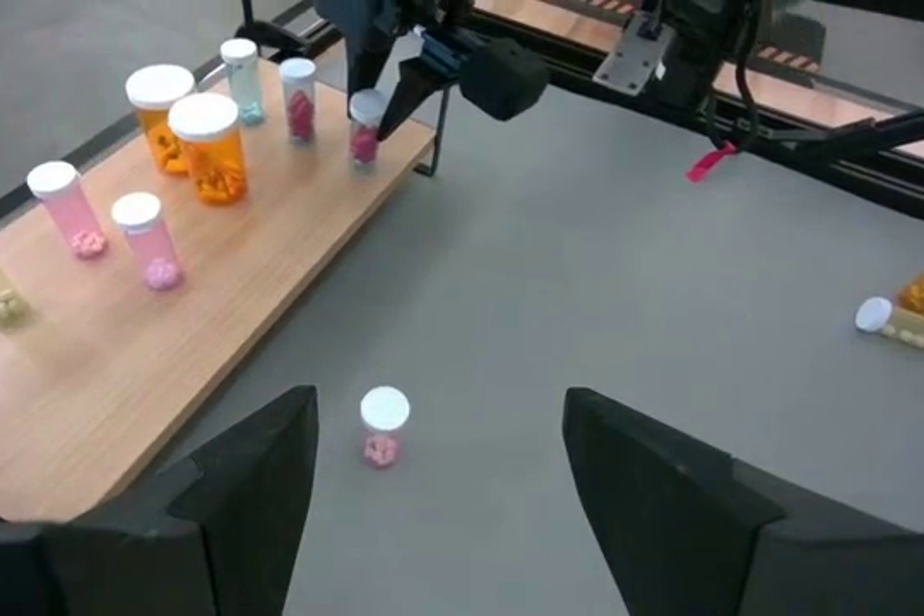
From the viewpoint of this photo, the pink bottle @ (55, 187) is 31.8cm away.
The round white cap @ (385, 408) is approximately 2.6cm in width.
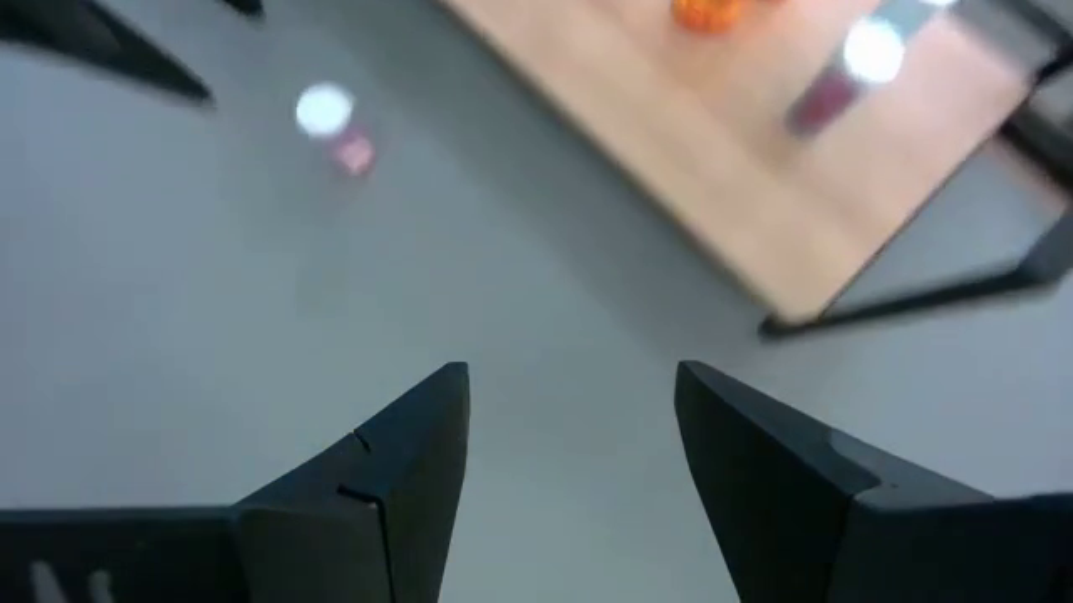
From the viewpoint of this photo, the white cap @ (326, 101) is 28.2cm away.
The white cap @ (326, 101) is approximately 2.9cm in width.
